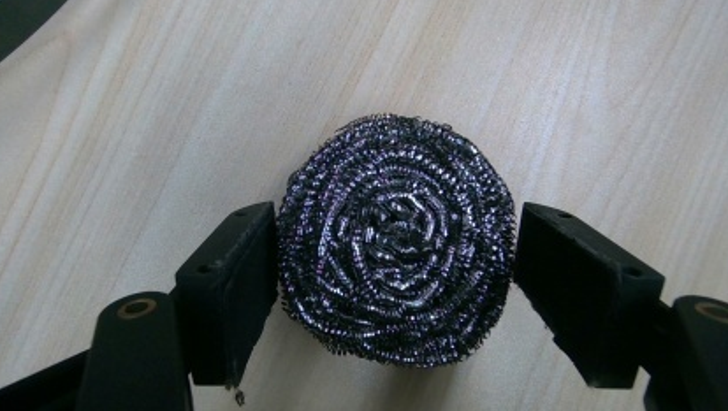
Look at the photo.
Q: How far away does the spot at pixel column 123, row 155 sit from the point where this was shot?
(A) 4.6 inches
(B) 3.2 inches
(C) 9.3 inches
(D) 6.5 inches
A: A
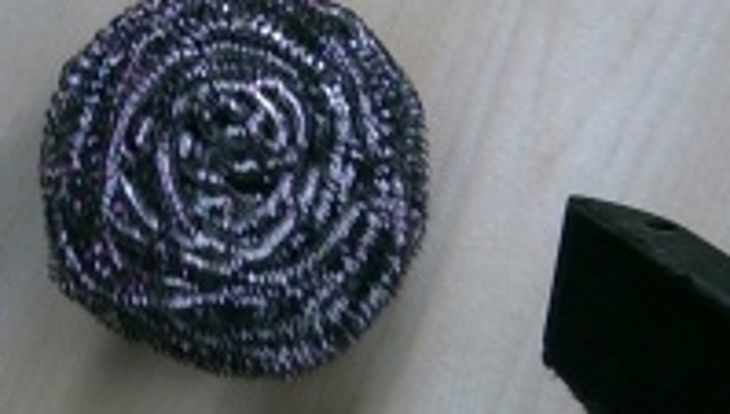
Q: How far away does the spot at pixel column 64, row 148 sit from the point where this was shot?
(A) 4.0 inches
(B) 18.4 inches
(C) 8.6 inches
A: A
